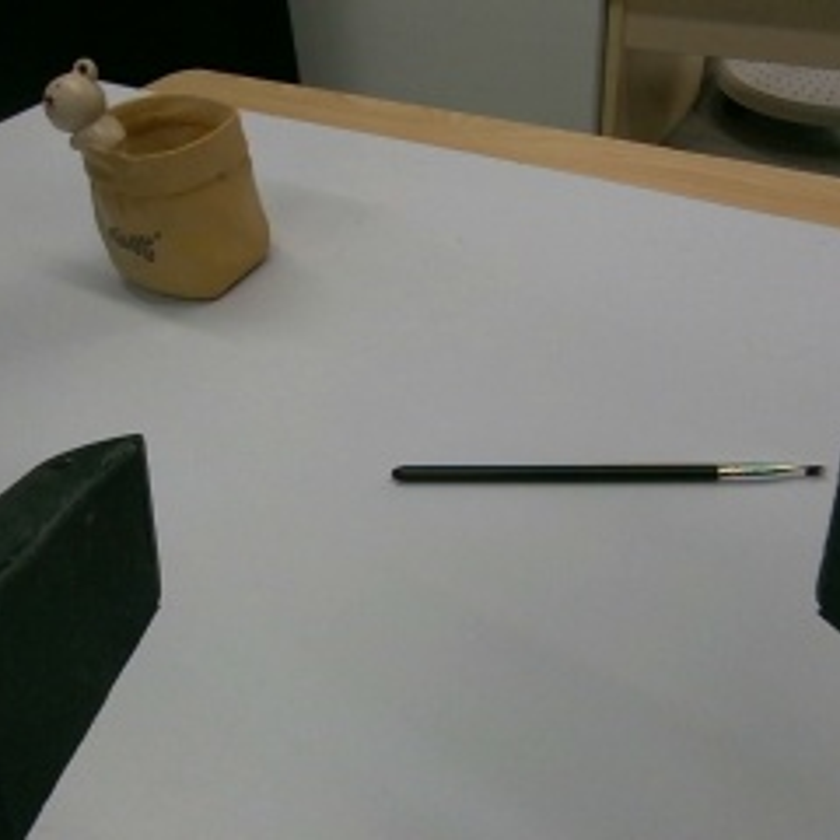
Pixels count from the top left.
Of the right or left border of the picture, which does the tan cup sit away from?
right

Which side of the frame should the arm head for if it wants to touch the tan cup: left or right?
left

